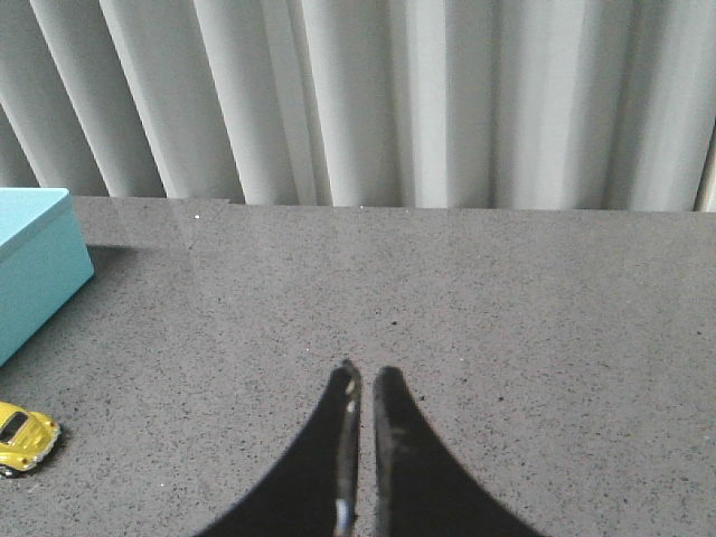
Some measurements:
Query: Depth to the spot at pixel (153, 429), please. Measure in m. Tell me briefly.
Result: The camera is separated from the spot at pixel (153, 429) by 0.438 m.
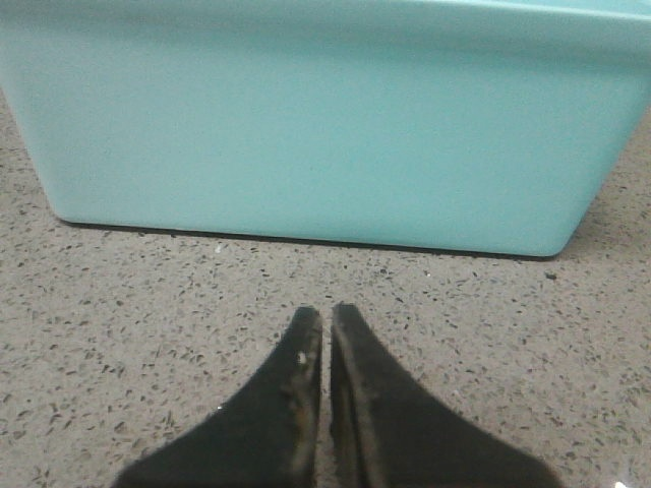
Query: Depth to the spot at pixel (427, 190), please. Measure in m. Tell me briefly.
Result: The camera is separated from the spot at pixel (427, 190) by 0.195 m.
